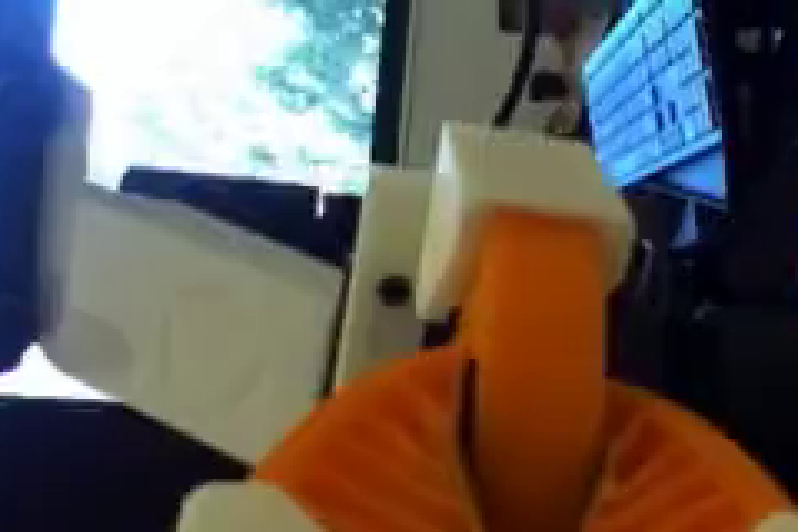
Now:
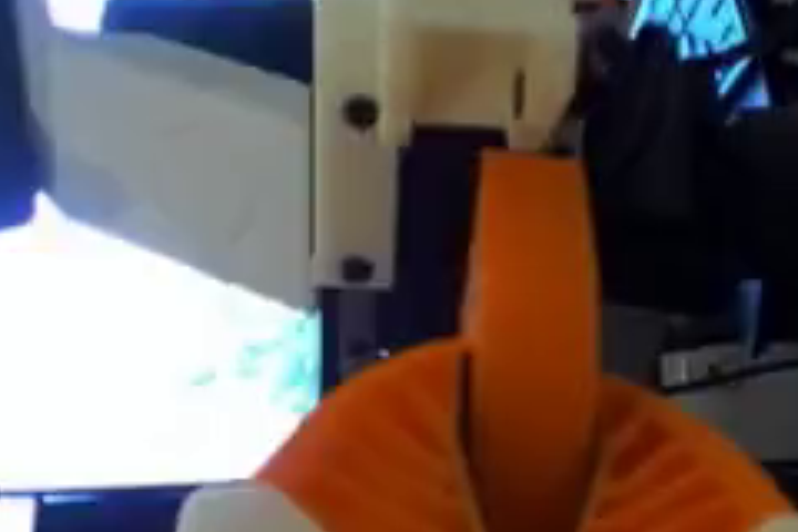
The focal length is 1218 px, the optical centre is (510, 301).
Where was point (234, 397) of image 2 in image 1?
hidden
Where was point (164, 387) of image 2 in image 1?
hidden
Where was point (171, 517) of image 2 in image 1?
[77, 434]
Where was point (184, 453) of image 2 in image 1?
hidden
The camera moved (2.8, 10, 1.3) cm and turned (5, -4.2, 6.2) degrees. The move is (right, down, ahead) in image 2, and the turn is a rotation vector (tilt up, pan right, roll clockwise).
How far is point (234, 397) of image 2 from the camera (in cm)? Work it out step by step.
Same point in image 1: hidden, so can't triangulate
Depth by eye ≈ 230.3 cm
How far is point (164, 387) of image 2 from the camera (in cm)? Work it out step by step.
Same point in image 1: hidden, so can't triangulate
Depth by eye ≈ 230.9 cm
